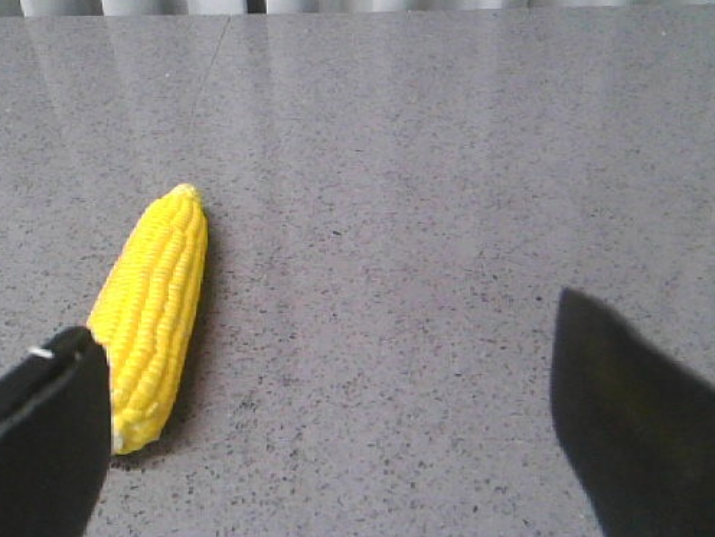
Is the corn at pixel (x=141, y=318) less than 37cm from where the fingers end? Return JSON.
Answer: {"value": true}
